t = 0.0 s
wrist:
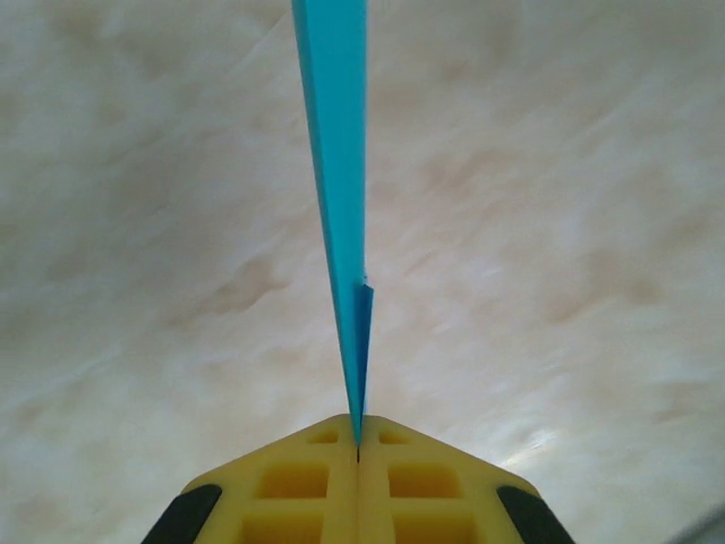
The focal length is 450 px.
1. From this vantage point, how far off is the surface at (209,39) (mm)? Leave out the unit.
307
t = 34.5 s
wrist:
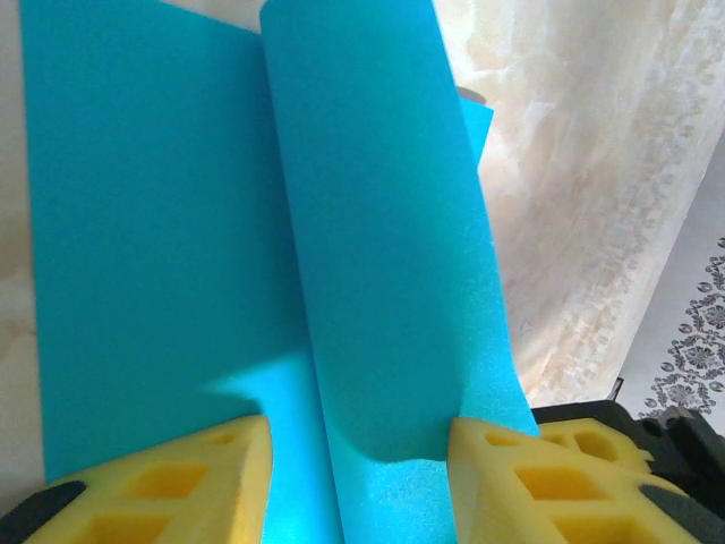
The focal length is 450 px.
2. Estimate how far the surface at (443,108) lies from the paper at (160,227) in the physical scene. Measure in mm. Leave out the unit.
49
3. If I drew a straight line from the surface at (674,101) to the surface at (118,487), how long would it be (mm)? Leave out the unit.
331
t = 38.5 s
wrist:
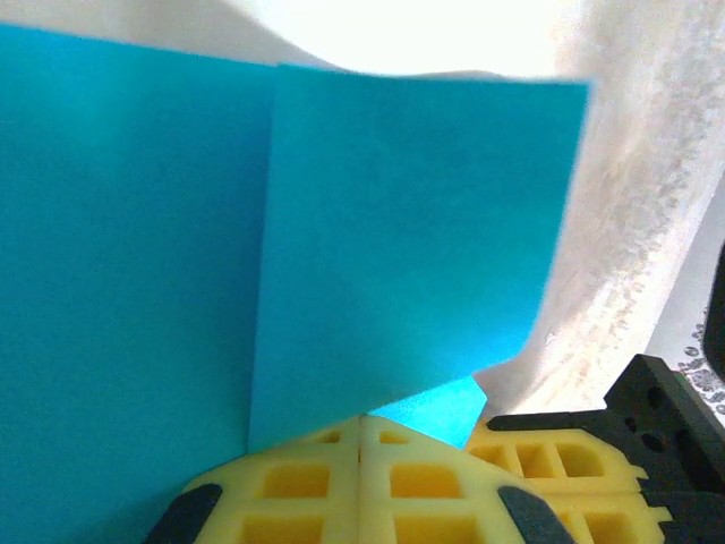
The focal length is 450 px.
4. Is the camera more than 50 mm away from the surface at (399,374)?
Yes.
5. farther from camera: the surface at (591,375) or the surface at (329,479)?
surface at (591,375)
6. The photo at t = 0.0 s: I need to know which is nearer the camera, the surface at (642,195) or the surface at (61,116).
surface at (61,116)
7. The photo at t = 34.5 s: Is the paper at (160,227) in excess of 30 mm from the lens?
Yes.
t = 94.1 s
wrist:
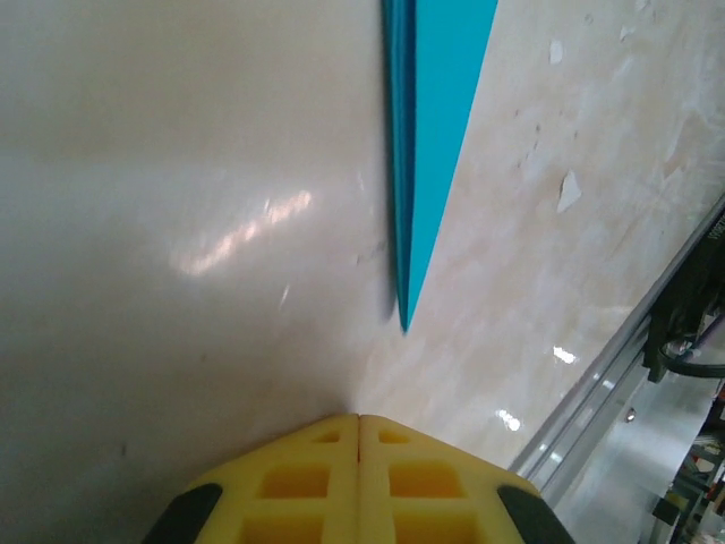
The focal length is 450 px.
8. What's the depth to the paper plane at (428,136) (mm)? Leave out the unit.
77
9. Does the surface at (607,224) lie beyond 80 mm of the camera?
Yes.
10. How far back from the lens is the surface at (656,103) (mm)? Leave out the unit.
158
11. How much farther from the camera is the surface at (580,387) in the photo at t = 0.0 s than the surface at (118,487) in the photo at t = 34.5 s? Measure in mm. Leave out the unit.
241
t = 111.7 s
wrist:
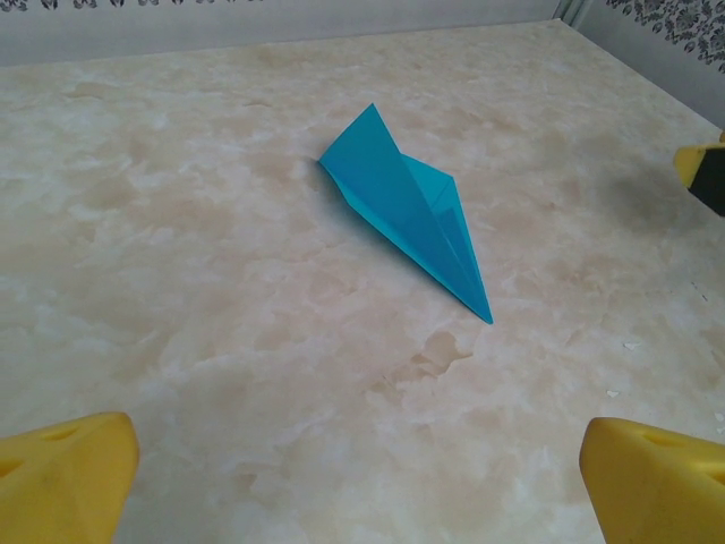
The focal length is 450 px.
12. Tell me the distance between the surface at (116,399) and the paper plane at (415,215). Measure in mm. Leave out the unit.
237
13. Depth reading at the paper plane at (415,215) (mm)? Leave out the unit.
347
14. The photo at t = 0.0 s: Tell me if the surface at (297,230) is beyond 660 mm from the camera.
No.
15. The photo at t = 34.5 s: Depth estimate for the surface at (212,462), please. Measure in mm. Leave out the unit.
72
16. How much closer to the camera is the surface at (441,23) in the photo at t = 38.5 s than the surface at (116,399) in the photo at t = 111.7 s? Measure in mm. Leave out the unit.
184
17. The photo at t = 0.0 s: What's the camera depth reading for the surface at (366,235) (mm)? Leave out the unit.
301
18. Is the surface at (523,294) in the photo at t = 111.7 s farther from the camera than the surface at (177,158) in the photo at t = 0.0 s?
Yes.
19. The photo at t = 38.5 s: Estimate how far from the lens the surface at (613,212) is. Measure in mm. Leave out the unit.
191
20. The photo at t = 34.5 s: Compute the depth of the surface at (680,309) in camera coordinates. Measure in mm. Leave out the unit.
576
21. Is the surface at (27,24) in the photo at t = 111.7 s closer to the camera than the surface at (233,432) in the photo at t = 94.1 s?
No.
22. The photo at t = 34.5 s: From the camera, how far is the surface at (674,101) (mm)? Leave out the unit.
265
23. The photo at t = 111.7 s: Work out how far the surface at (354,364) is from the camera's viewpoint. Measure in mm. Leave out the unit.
294
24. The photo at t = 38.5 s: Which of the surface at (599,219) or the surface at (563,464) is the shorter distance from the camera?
surface at (563,464)
